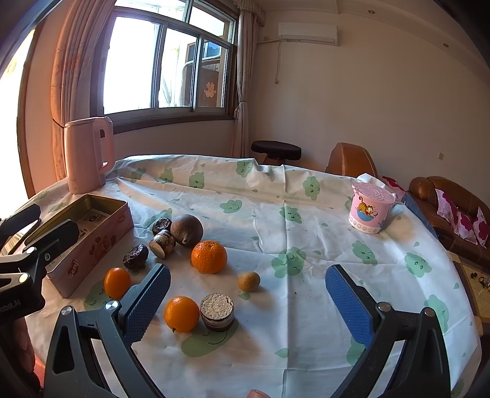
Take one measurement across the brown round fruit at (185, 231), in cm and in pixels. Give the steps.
True span ≈ 4.5 cm
Edges: (176, 241), (198, 219)
Span in the image = √((198 - 176)² + (241 - 219)²) = 31 px
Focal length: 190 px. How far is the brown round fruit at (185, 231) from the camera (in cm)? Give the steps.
Distance = focal length × true span / span in the image = 190 × 4.5 / 31 = 27.6 cm
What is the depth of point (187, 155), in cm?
50.3
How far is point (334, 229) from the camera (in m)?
0.35
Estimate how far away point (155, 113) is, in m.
1.30
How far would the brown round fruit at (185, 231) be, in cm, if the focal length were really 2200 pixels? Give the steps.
Distance = focal length × true span / span in the image = 2200 × 4.5 / 31 = 319.4 cm
